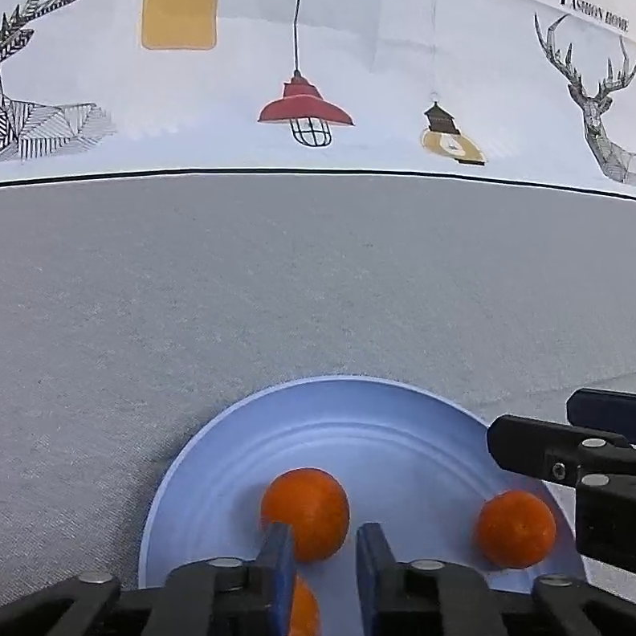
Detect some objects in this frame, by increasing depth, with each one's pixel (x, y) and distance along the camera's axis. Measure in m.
orange fruit: [311, 502]; 0.230 m
orange fruit: [515, 529]; 0.254 m

